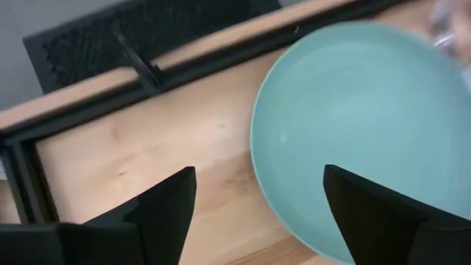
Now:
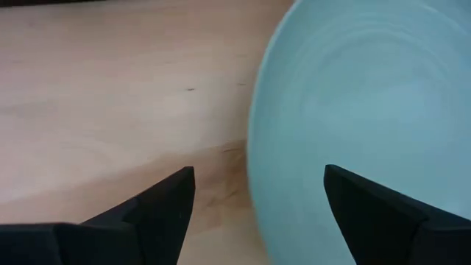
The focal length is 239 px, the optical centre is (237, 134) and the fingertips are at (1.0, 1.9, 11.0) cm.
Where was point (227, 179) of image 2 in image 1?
[248, 169]
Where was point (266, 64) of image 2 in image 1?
[258, 100]
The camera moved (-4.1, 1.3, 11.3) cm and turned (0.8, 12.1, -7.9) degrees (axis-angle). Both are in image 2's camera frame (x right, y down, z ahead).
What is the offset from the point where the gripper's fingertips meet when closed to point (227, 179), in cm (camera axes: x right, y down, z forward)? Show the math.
In image 1: (248, 169)
Lens distortion: small
Without the rotation = (248, 169) rotated by (-0.8, -12.1, 7.9) degrees = (192, 171)
Disparity in x = 192 − 227 = -35 px
Pixels from centre = 192 − 237 = -45 px
Depth = (focal length × move right − pixels from centre × move ahead) ÷ disparity = (239 × (-4.1) − (-45) × 11.3) ÷ (-35) = (-979.9 − (-508.5)) ÷ (-35) = -471.4 ÷ (-35) = 13.5 cm
Right of the camera = (x − centre x) × depth ÷ focal length = (227 − 237) × 13.5 ÷ 239 = -0.6 cm
Down from the camera = (y − centre y) × depth ÷ focal length = (179 − 134) × 13.5 ÷ 239 = 2.5 cm
From the fingertips = (right, down, depth) − fingertips = (-0.6, 2.5, 13.5) − (1.0, 1.9, 11.0) = (-1.6, 0.6, 2.5) cm
Between the fingers? no
